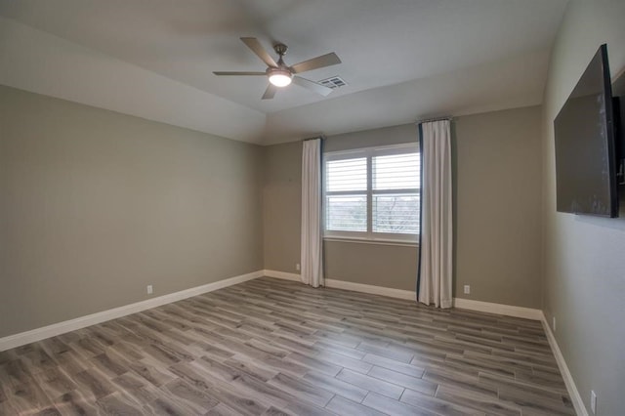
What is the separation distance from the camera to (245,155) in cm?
592

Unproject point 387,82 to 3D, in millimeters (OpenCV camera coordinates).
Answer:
(1012, -1700, 3930)

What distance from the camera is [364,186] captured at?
16.8ft

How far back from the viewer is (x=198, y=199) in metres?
5.04

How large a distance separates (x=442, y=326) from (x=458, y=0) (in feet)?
11.2

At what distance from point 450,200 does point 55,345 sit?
204 inches

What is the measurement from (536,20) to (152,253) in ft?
17.4

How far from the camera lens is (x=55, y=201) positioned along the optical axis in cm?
342

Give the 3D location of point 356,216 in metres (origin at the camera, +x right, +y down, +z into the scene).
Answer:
(0.80, 0.15, 5.22)

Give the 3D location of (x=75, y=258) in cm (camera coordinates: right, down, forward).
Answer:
(-292, 62, 357)

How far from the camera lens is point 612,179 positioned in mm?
1256

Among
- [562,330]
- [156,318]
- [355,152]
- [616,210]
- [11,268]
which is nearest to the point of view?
[616,210]

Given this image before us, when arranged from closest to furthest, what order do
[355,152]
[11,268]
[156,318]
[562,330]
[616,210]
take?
[616,210], [562,330], [11,268], [156,318], [355,152]

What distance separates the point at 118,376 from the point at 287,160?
4398 mm

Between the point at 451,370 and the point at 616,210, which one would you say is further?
the point at 451,370

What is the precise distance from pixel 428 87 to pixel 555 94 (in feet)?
4.71

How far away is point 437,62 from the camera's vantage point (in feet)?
10.9

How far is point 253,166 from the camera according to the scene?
6.10 metres

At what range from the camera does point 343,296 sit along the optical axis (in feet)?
15.9

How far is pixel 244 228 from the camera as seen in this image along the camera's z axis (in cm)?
589

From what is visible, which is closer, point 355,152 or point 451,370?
point 451,370

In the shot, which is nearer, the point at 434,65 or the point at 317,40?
the point at 317,40

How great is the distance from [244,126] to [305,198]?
5.77ft
